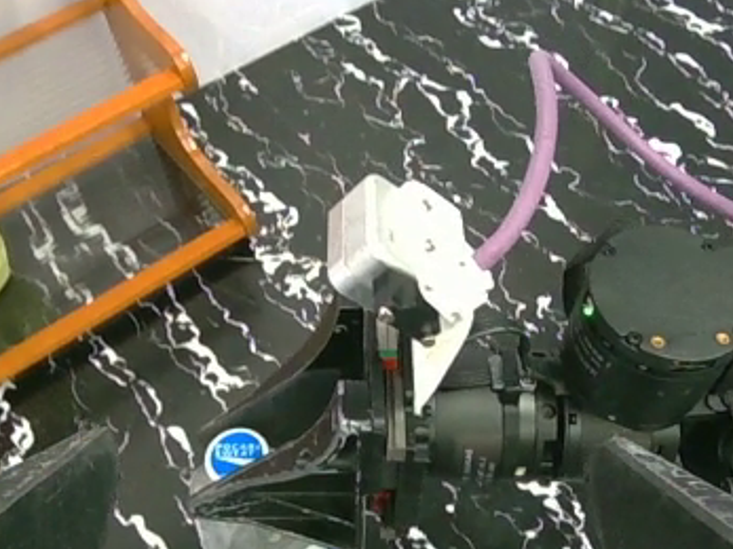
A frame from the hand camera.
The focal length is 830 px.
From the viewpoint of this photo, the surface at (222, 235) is seven hundred three millimetres away.
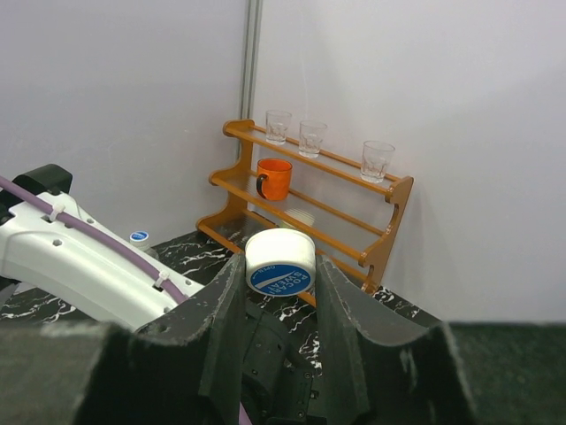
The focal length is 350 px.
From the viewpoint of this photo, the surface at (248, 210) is one thousand one hundred eight millimetres away.
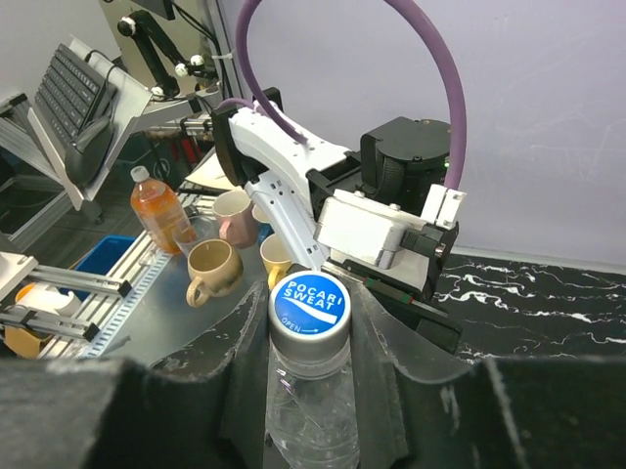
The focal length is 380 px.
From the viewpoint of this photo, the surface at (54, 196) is two thousand two hundred thirty-one millimetres away.
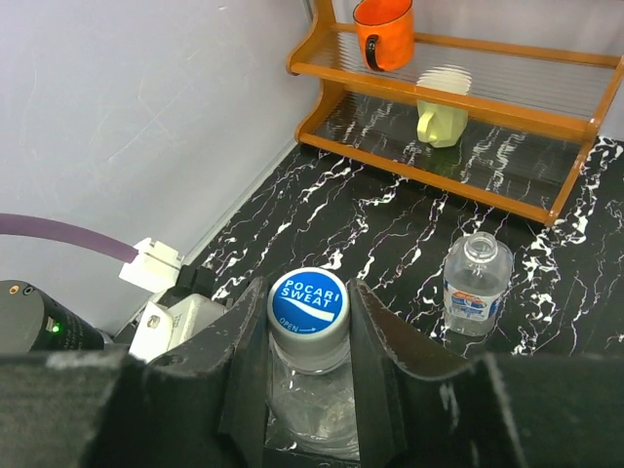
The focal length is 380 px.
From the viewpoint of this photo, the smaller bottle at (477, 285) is three hundred eighty-seven millimetres away.
